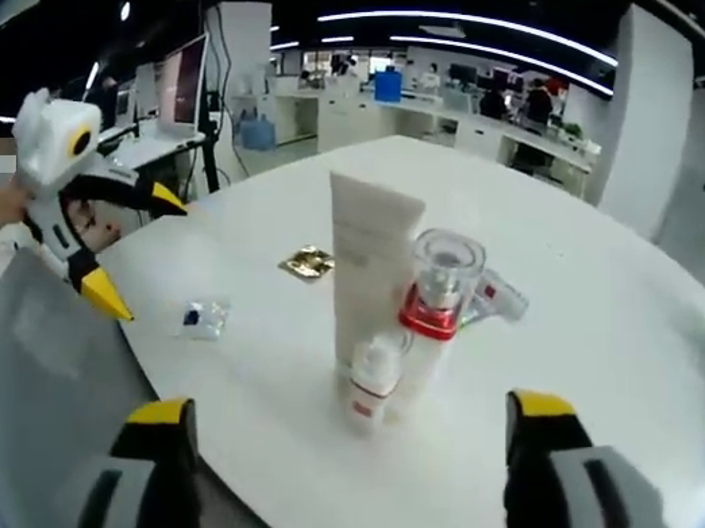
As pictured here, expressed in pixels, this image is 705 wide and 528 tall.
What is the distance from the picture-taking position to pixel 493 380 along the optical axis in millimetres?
254

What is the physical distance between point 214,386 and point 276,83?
152.28 inches

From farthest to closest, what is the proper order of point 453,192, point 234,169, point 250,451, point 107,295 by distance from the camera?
point 234,169
point 453,192
point 250,451
point 107,295

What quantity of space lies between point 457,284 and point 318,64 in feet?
18.634

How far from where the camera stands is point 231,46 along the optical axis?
118.55 inches

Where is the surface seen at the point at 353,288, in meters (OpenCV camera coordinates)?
(0.000, 0.016, 0.182)

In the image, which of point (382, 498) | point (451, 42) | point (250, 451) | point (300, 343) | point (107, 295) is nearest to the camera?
point (107, 295)

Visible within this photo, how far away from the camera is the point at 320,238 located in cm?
44.6

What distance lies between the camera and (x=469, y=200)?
0.611 metres

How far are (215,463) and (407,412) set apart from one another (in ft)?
0.581

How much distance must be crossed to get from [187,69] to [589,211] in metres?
1.243

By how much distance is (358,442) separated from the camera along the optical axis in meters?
0.205

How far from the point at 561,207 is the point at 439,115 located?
190.6 cm

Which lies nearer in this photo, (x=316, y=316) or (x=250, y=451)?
(x=250, y=451)

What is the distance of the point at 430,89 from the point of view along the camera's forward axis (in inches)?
169.74

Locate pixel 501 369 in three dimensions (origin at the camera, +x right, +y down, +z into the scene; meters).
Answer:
(0.163, 0.114, 0.263)

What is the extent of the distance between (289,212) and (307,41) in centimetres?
559.5

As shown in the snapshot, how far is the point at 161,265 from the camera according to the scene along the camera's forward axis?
37.5cm

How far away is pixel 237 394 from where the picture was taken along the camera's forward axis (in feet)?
0.758

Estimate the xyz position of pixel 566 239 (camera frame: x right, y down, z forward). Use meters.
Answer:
(0.487, -0.059, 0.510)

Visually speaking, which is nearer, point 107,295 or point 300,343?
point 107,295

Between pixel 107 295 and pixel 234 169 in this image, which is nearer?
pixel 107 295

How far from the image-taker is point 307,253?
0.413 m
